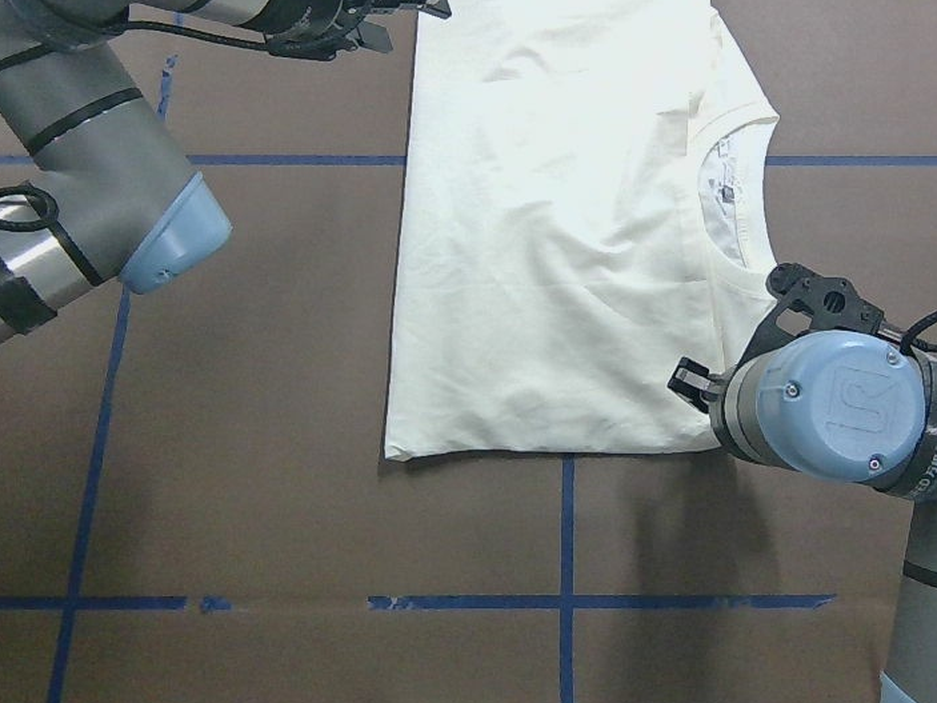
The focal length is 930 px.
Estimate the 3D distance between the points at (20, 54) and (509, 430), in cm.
44.8
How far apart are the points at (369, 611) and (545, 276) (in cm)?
31.5
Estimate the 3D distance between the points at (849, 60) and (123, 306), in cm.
73.1
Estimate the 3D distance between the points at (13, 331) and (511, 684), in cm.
44.2
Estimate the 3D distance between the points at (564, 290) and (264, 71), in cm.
38.4
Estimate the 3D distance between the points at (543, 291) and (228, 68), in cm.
40.1
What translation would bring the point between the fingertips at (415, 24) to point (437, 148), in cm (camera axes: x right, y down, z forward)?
-0.1, 8.6, 11.9
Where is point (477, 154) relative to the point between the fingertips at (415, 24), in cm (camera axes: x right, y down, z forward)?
3.7, 9.2, 11.3
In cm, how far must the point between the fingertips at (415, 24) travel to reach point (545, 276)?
24.3
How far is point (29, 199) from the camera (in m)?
0.542
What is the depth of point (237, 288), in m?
0.851
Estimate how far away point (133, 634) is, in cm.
74.1
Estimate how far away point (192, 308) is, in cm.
83.8
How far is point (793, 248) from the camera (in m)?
0.864
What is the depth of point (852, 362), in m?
0.468
